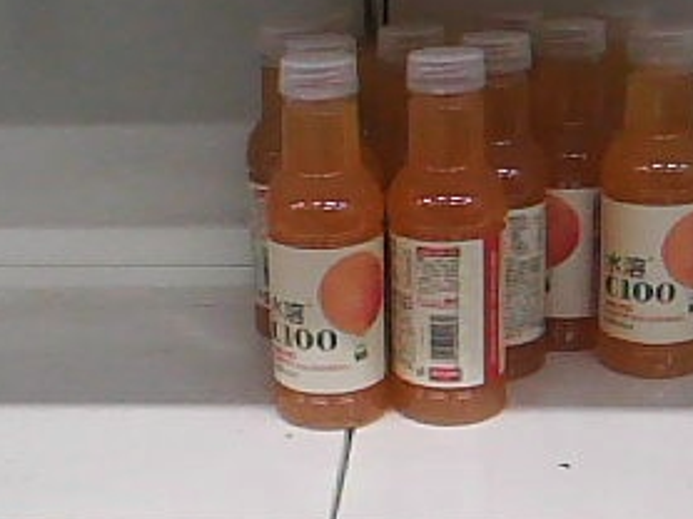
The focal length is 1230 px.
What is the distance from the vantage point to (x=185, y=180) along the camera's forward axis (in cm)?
88.1

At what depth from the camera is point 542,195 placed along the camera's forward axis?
0.696 m

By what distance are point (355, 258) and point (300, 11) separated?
0.867 feet

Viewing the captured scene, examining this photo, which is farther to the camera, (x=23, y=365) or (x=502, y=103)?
(x=23, y=365)

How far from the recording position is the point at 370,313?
2.142 feet

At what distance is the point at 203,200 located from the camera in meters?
0.884

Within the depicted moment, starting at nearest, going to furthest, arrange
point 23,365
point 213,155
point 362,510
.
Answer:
point 362,510 < point 23,365 < point 213,155

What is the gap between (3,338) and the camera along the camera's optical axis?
2.667 ft

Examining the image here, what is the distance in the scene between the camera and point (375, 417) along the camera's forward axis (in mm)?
675

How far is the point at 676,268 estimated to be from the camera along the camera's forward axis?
27.41 inches

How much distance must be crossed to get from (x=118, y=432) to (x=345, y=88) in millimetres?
225

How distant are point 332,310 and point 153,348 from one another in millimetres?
186

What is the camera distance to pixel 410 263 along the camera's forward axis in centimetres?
64.4

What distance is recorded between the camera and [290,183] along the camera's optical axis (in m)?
0.641

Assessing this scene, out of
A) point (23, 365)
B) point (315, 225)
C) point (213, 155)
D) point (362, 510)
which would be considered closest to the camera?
point (362, 510)

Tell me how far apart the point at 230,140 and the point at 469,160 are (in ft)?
0.909

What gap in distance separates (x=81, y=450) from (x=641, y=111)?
0.359 metres

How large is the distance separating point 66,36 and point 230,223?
0.558 feet

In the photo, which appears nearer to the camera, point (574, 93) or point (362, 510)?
point (362, 510)

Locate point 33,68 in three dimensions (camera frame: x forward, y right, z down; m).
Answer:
(0.868, -0.218, -0.132)

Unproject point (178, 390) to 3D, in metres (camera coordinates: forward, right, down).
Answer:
(0.724, -0.100, 0.078)

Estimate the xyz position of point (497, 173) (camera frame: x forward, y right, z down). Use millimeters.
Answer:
(649, 78, -45)

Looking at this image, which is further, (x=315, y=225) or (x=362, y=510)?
(x=315, y=225)
